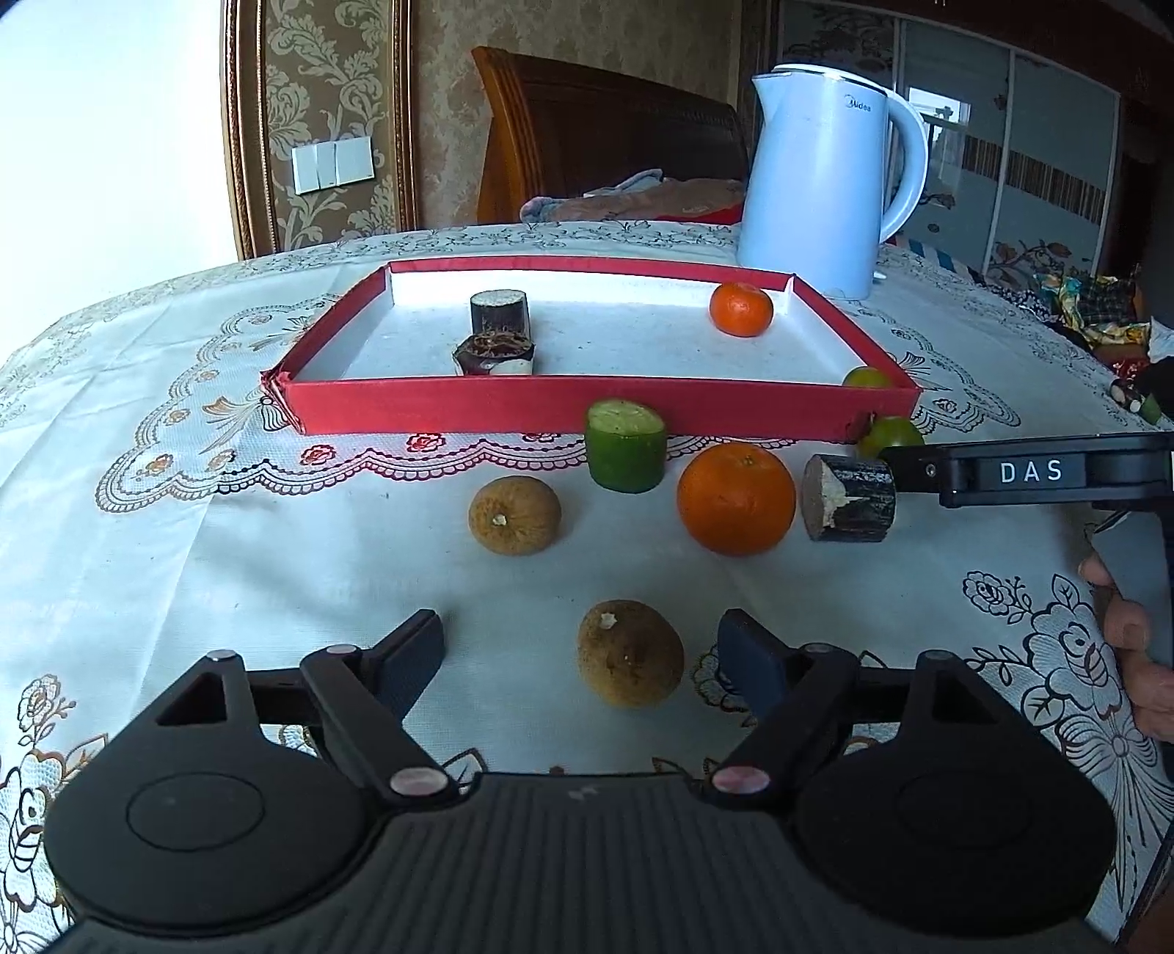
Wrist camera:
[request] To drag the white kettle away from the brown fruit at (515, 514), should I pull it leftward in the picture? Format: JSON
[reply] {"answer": "no"}
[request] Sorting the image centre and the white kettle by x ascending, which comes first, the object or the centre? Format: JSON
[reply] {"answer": "the centre"}
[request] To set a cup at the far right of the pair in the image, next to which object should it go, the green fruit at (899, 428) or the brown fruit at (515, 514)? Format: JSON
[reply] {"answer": "the green fruit"}
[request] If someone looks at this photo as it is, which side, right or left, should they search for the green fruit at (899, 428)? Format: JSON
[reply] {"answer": "right"}
